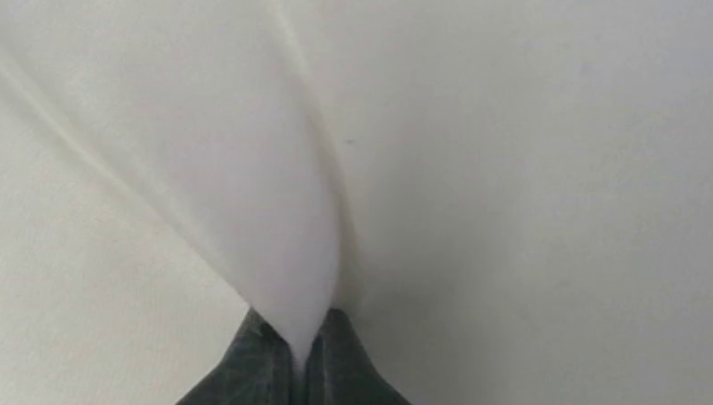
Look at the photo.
**Find the depth of the surface at (x=213, y=160). (Unit: inches) A rough figure will do.**
6 in

**Find the depth of the surface at (x=156, y=196). (Unit: inches) A rough figure will do.**
6 in

**Find the depth of the surface at (x=356, y=208). (Unit: inches) A rough figure will do.**
7 in

**Find the depth of the surface at (x=42, y=172). (Unit: inches) A rough figure will do.**
7 in

**Find the depth of the surface at (x=712, y=243). (Unit: inches) A rough figure will do.**
7 in

**Find the depth of the surface at (x=244, y=44). (Unit: inches) A rough figure will do.**
7 in

